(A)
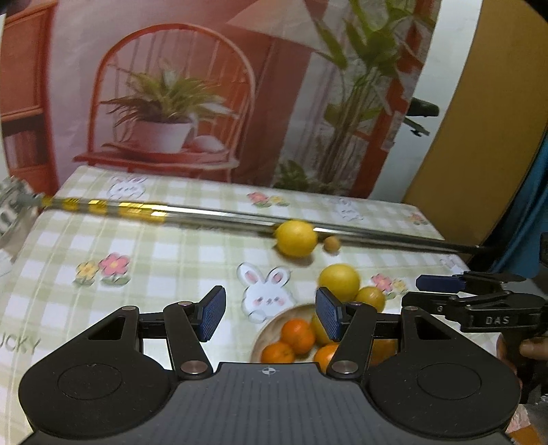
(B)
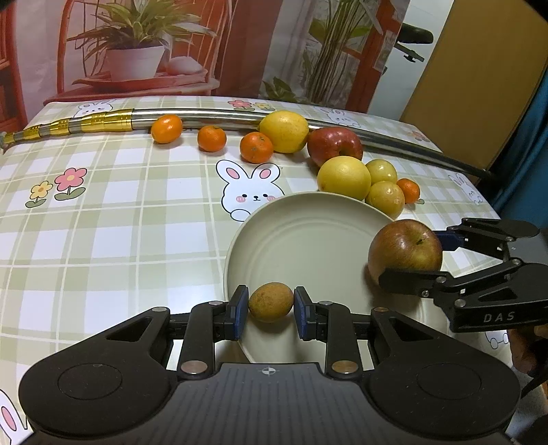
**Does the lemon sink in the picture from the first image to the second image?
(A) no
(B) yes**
A

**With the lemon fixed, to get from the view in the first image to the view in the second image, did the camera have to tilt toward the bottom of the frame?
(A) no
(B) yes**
B

